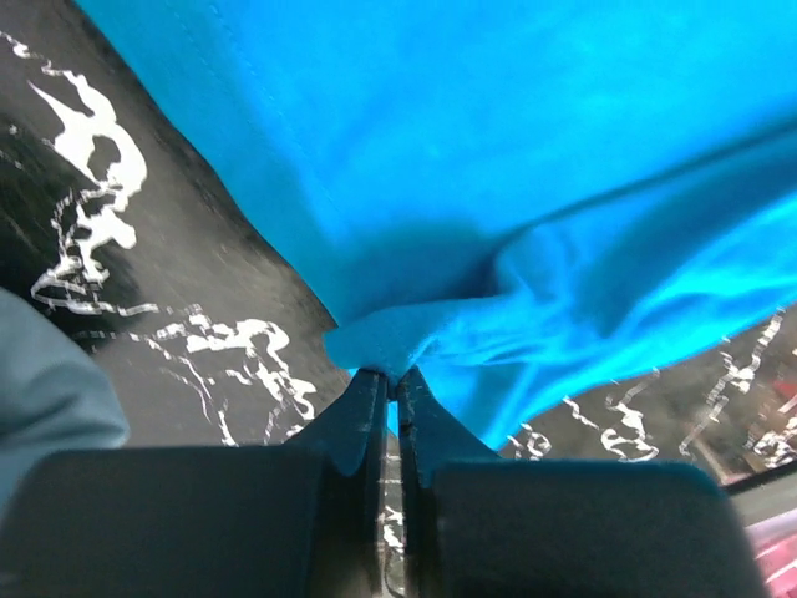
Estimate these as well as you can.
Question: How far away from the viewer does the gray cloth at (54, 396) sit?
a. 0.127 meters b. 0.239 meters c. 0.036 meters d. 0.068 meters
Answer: a

